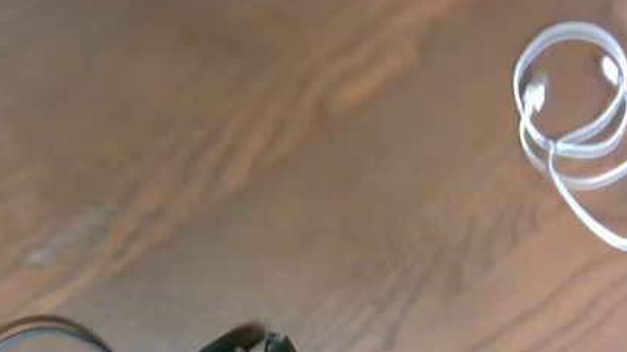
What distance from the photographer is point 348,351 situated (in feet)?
1.303

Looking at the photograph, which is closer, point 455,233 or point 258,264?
point 258,264

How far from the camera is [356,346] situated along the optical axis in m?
0.399

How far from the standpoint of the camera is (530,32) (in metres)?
0.483

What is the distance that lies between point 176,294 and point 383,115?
23.0 centimetres

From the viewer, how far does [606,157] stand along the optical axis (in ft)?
1.560

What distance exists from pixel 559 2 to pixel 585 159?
0.147 meters

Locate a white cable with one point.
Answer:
(580, 112)

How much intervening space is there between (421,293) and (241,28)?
26.9 centimetres

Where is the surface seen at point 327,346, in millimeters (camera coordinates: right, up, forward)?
(10, -137, 394)

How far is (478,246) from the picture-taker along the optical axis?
436 mm

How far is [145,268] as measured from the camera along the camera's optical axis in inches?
14.74

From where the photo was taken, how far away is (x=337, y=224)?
0.414m

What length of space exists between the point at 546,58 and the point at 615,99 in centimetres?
6.9

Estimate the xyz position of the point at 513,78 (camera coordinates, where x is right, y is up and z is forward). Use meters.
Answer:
(0.174, 0.085, 0.470)

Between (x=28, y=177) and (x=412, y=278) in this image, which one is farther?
(x=412, y=278)

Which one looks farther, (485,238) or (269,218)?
(485,238)

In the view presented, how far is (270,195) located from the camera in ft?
1.333
